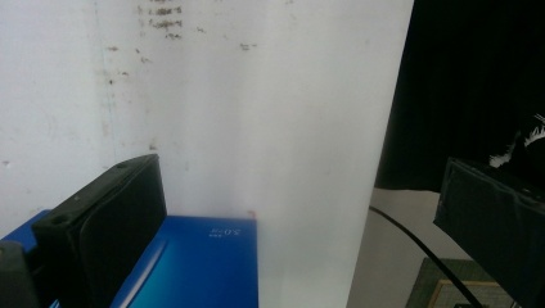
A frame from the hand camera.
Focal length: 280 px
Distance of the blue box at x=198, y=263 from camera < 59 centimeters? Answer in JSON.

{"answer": true}

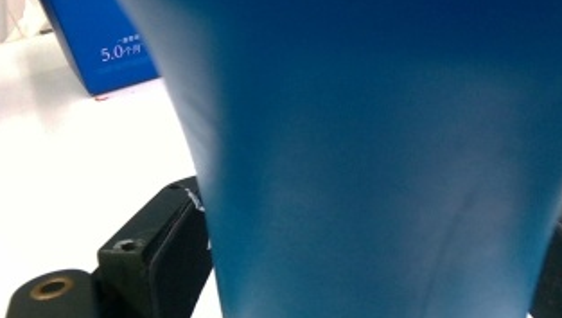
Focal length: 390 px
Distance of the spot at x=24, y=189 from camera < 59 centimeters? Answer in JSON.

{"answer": true}

